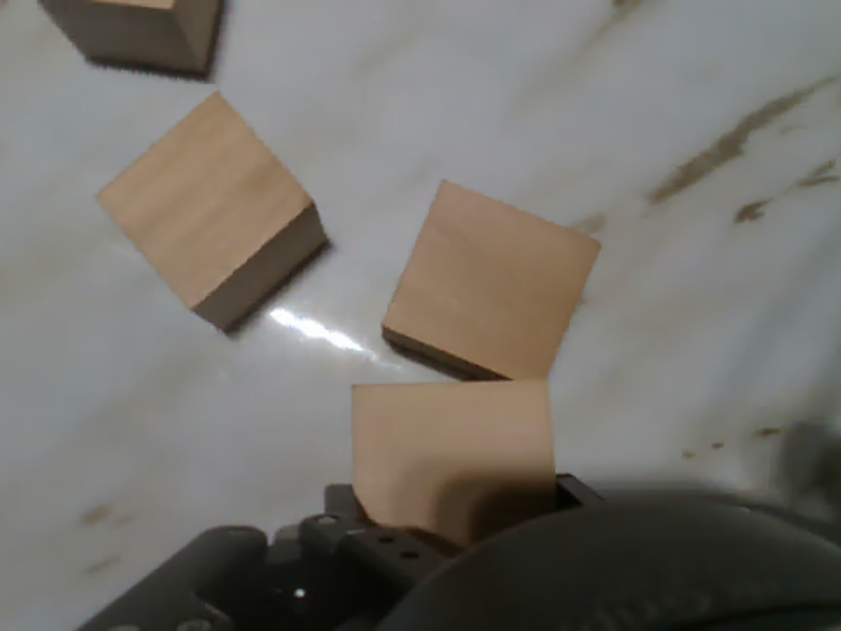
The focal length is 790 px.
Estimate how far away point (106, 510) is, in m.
0.281
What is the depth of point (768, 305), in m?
0.272
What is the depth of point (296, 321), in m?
0.284
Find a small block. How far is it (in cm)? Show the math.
Location: (156, 34)
Edges: (67, 36), (214, 36)
Size in the image = 214 - 67 = 147 px
Actual size ≈ 5.2 cm
Distance from the camera = focal length · actual size / size in the image = 790 · 5.2 / 147 = 27.9 cm
